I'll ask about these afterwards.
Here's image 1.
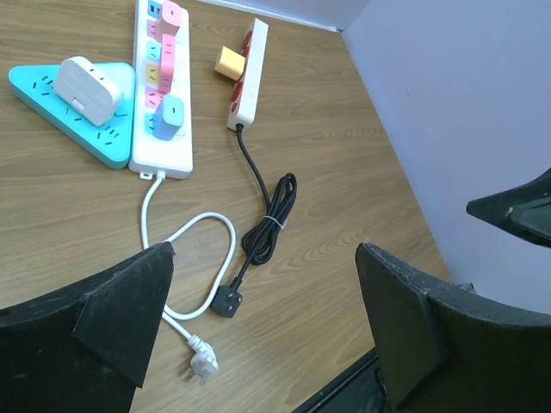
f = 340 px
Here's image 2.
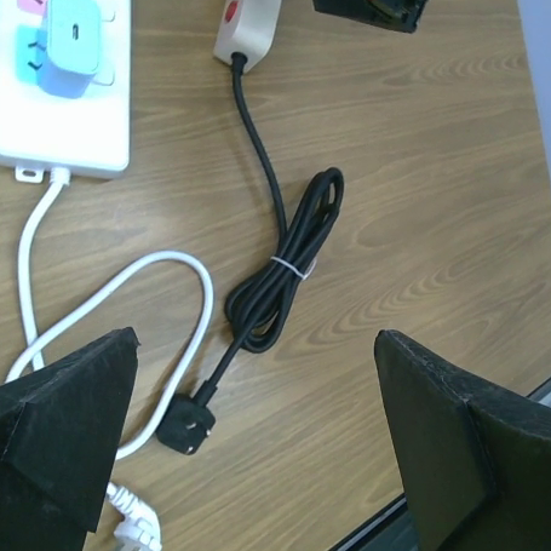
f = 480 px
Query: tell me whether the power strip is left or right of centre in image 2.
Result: left
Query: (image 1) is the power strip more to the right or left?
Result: left
